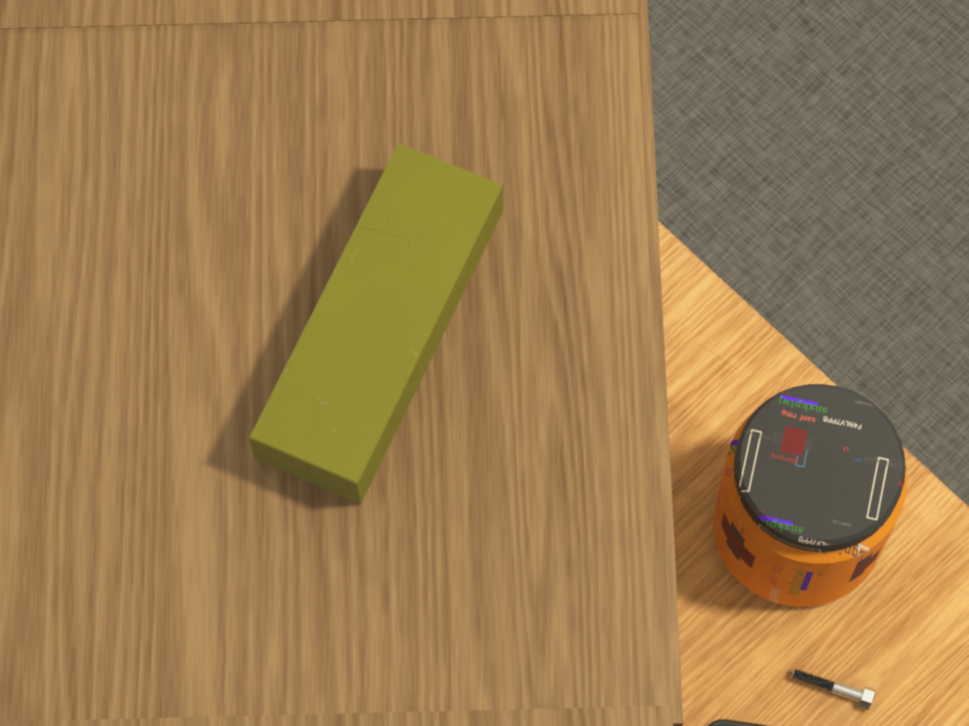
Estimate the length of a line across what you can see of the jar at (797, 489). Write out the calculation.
Real span ≈ 8.1 cm
Edge pixels: (727, 456), (889, 533)
Span in pixels = √((889 - 727)² + (533 - 456)²) = 179 px
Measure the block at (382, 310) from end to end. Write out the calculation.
Real span ≈ 12.2 cm
Edge pixels: (301, 478), (453, 165)
Span in pixels = √((453 - 301)² + (478 - 165)²) = 348 px
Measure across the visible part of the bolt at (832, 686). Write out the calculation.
Real span ≈ 4.0 cm
Edge pixels: (792, 673), (873, 700)
Span in pixels = √((873 - 792)² + (700 - 673)²) = 85 px
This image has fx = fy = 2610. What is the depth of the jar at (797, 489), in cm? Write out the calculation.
Depth = focal length · real span / span in pixels = 2610 · 8.1 / 179 = 118.1 cm
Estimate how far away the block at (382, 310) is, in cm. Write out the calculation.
Depth = focal length · real span / span in pixels = 2610 · 12.2 / 348 = 91.5 cm
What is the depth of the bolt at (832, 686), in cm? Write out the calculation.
Depth = focal length · real span / span in pixels = 2610 · 4.0 / 85 = 122.8 cm
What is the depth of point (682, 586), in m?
1.262
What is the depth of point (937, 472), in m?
1.998
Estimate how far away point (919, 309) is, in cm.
204.5
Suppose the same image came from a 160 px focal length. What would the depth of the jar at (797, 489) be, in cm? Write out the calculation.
Depth = focal length · real span / span in pixels = 160 · 8.1 / 179 = 7.2 cm
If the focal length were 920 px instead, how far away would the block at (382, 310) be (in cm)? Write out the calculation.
Depth = focal length · real span / span in pixels = 920 · 12.2 / 348 = 32.3 cm
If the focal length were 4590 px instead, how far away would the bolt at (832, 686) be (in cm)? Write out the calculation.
Depth = focal length · real span / span in pixels = 4590 · 4.0 / 85 = 216.0 cm
